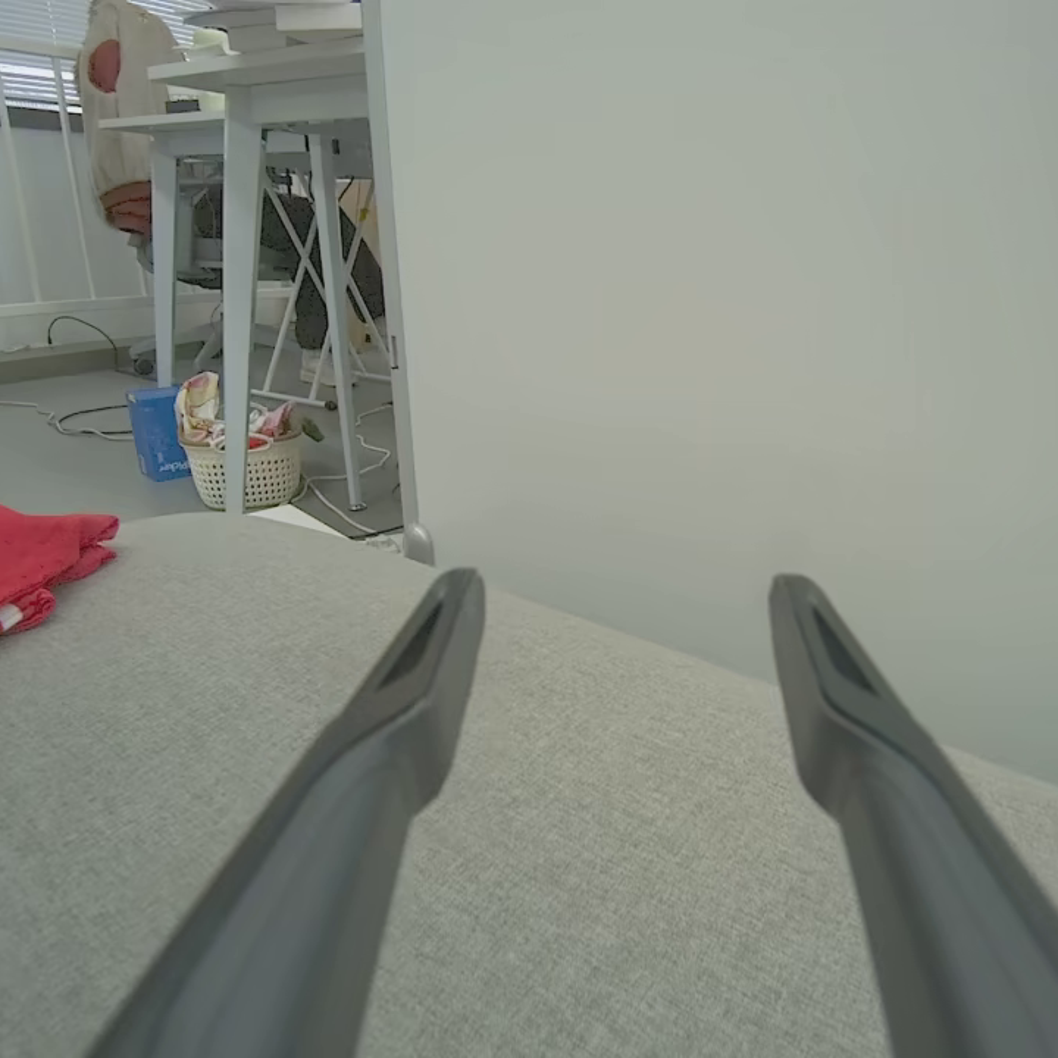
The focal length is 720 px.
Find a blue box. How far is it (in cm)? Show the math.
Position in the image: (149, 401)
Opposite edges: (152, 388), (164, 479)
Size in pixels = √((164 - 152)² + (479 - 388)²) = 92 px
True size ≈ 20.7 cm
Distance from the camera = focal length × true size / size in pixels = 720 × 20.7 / 92 = 162.0 cm
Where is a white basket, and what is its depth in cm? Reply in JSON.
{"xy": [272, 465], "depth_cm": 149.3}
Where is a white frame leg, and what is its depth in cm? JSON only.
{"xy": [325, 188], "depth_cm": 135.2}
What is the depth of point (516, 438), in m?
0.699
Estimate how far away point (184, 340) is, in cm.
265.4
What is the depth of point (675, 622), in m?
0.647
